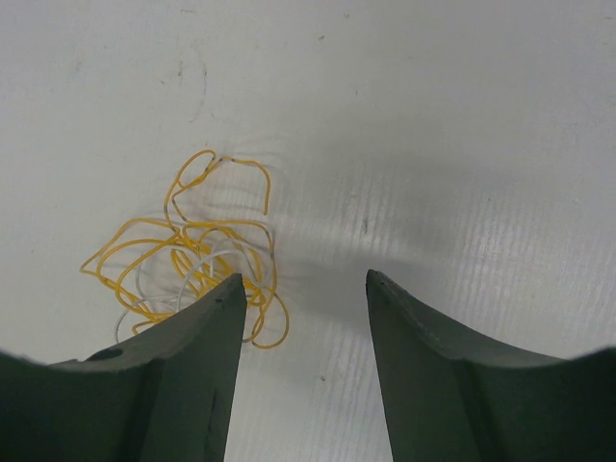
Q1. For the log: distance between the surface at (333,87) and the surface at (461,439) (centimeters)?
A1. 17.2 cm

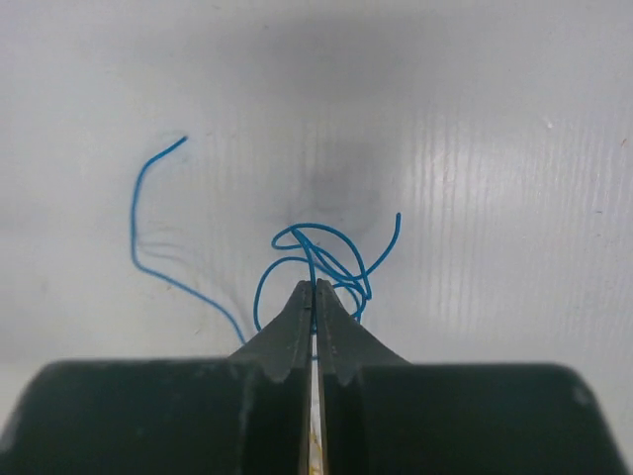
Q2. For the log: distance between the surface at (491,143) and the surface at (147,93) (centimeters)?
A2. 16.3 cm

